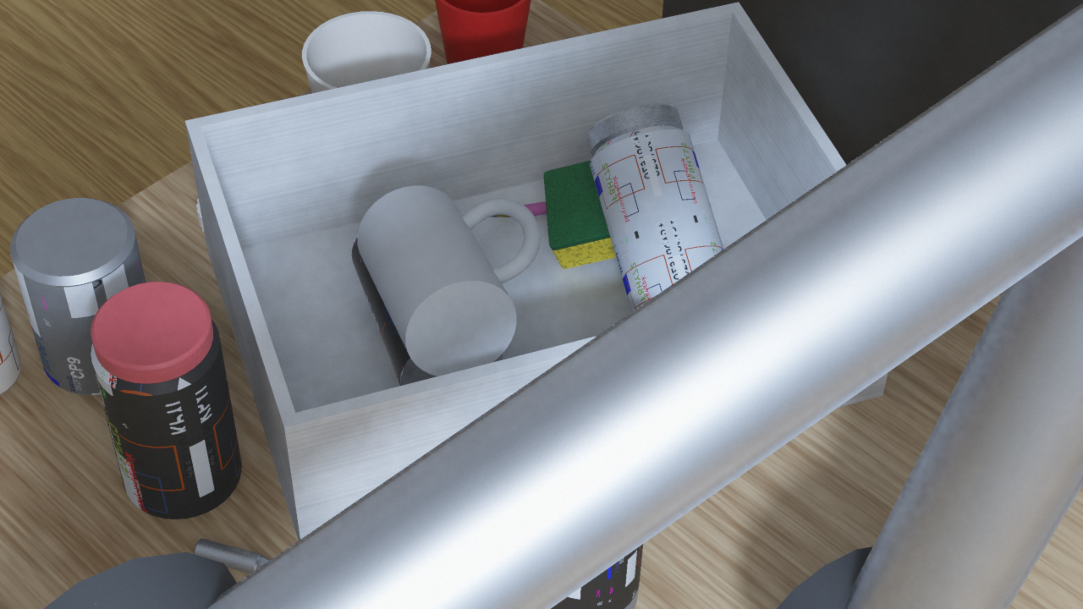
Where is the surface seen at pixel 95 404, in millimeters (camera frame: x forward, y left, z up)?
(1161, 281, -63)

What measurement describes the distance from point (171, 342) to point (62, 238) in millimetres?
141

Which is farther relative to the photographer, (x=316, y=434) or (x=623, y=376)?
(x=316, y=434)

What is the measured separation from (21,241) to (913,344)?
0.657 meters

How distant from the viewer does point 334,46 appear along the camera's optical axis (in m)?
1.284

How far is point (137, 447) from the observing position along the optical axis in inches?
41.23

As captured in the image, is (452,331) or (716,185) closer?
(452,331)

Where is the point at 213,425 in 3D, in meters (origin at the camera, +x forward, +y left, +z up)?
(1.054, 0.188, -0.070)

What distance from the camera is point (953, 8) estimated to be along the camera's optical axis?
144.3 cm

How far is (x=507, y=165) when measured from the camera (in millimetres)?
1276

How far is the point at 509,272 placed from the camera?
1058mm

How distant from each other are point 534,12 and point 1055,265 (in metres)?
0.777

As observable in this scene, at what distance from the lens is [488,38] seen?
130.9cm

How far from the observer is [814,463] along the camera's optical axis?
1.138 m

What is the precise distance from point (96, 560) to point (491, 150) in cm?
38.6

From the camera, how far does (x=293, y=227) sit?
1.250 metres

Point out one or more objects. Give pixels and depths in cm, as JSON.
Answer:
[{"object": "can", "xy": [73, 280], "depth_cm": 108.6}, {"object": "jar", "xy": [166, 399], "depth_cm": 101.5}]
